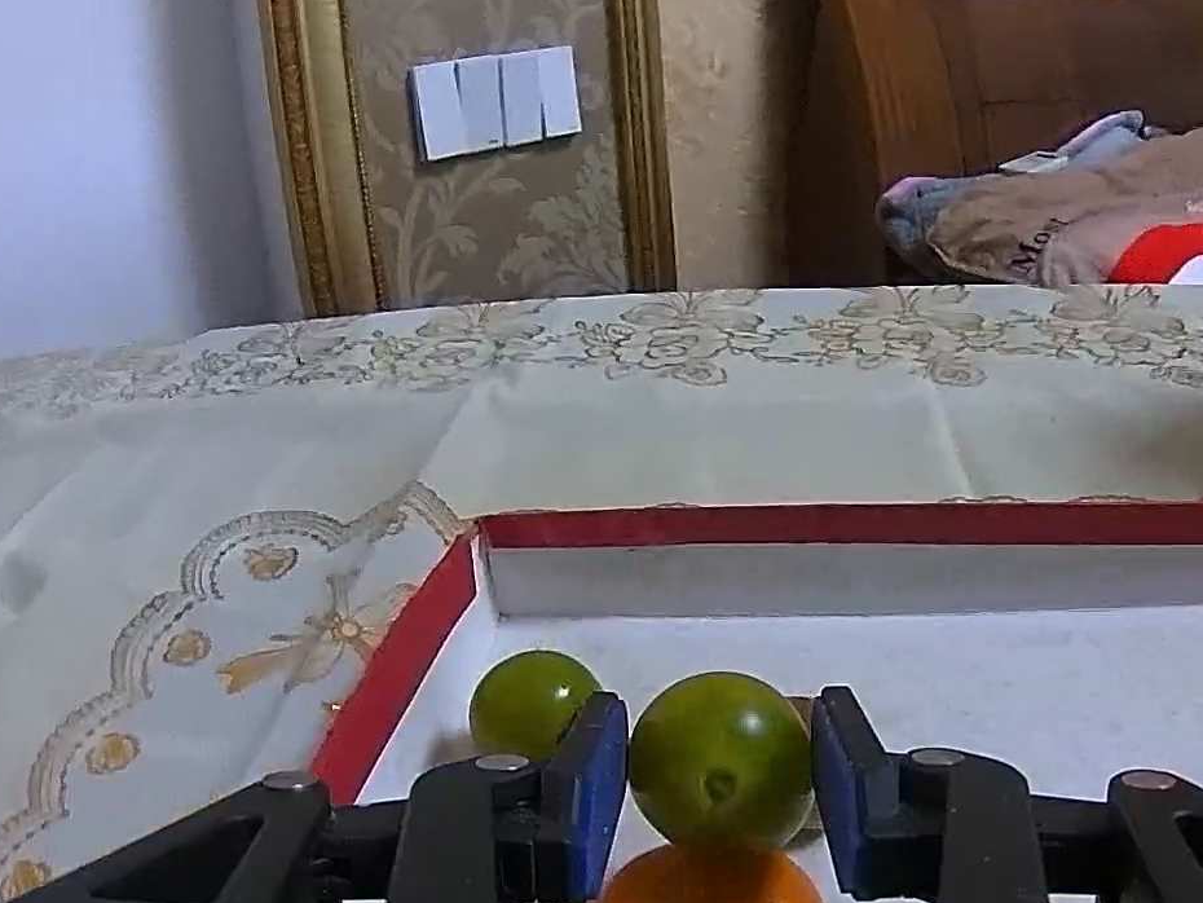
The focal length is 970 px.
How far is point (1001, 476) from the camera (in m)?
0.355
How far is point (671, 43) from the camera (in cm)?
100.7
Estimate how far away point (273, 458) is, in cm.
39.8
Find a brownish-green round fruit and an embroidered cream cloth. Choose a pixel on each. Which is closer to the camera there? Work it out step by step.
Brownish-green round fruit: at (715, 758), depth ~ 14.9 cm
Embroidered cream cloth: at (83, 595), depth ~ 30.5 cm
Comparison: 14.9 < 30.5
Closer to the camera: brownish-green round fruit
